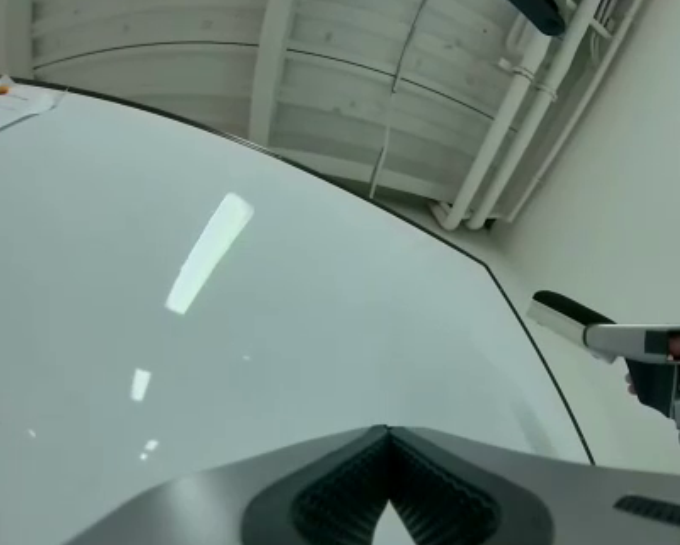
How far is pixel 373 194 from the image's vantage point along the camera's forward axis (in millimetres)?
1716

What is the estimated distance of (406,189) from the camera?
1596 mm

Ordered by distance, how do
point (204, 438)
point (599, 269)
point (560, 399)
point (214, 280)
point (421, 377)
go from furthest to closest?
point (599, 269)
point (560, 399)
point (421, 377)
point (214, 280)
point (204, 438)

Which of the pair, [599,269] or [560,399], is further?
[599,269]

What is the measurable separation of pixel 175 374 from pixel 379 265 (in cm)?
26.5

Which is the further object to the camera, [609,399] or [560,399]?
[609,399]

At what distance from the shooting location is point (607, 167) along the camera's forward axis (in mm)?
912

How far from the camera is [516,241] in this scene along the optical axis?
1519 mm

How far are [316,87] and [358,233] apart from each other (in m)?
1.402

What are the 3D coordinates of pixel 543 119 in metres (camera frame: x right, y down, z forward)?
(1.288, -1.081, 1.262)

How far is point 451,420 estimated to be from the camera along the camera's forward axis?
202mm

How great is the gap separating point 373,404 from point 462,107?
73.54 inches

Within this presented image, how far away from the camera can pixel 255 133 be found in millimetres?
1295

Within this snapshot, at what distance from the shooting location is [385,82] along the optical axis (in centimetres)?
132.8

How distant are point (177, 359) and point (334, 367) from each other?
0.371 ft

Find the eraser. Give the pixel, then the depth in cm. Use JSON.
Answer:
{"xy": [567, 309], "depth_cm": 19.0}

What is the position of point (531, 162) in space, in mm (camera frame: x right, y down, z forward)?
(1250, -796, 1380)

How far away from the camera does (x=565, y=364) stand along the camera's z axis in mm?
898
